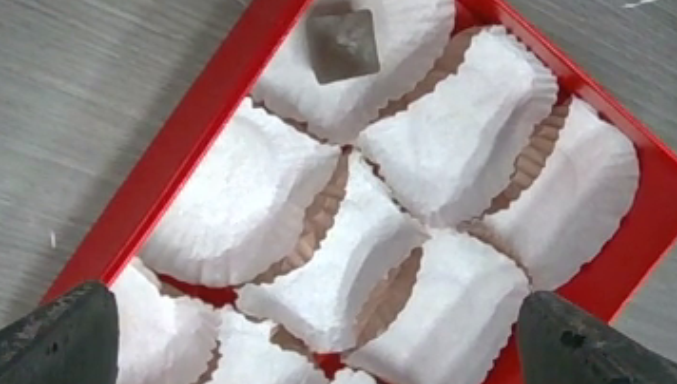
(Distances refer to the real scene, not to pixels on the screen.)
What's the straight distance from the point at x=373, y=192 over to the point at x=495, y=274? No need to be exact. Tell me briefly.
About 84 millimetres apart.
What's the straight distance from the point at x=381, y=234 over to the point at x=348, y=210? No need to be exact. Tell me briefly.
About 21 millimetres apart.
What's the straight distance from the point at x=253, y=261 over to the point at x=71, y=107? No need to be exact. Tell me briefly.
About 100 millimetres apart.
For this image, determine the depth of the point at x=495, y=274. No need to be exact. Tell me briefly.
Estimated at 403 millimetres.
If I'm looking through this camera, how far away is the point at x=373, y=192? No need to be exact. Answer in a sentence.
The point at x=373, y=192 sits about 361 millimetres away.
Give the depth of the point at x=71, y=107 relative to the camera. No need to be exact. Tell me briefly.
Close to 333 millimetres.
Can you tell how far the point at x=381, y=234 is from the camera? No need to be exact. Tell me briefly.
372 millimetres from the camera.
